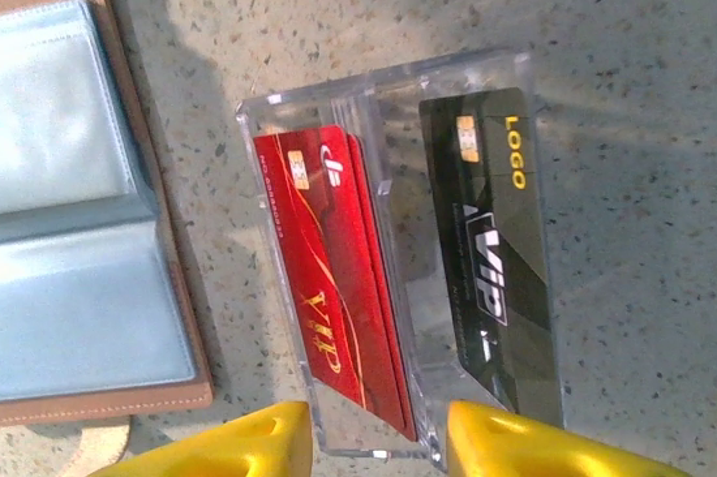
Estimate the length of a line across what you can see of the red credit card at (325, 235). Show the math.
True size ~ 8.1 cm
Endpoints: (304, 131), (360, 404)
Size in pixels = sqrt((360 - 304)**2 + (404 - 131)**2) = 279 px
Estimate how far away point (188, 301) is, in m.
0.186
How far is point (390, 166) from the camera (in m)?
0.168
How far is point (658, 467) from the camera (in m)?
0.065
